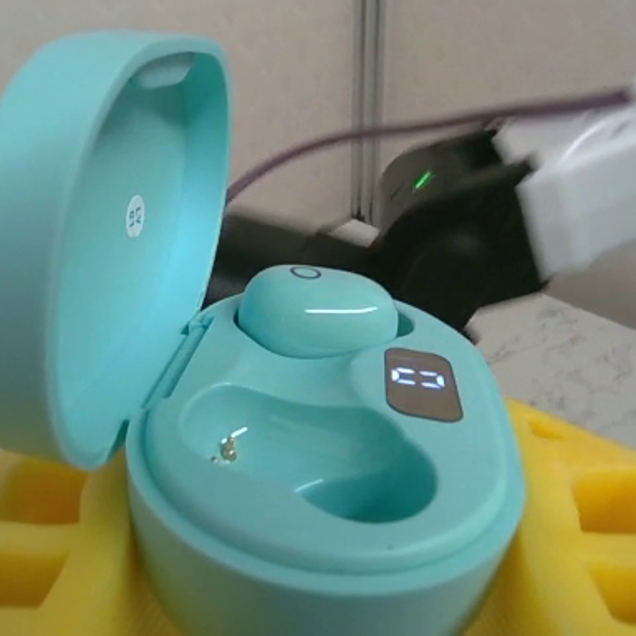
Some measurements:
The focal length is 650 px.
(1) From end to end, how long is the seated earbud located at (303, 312)?
Solution: 0.020 meters, roughly.
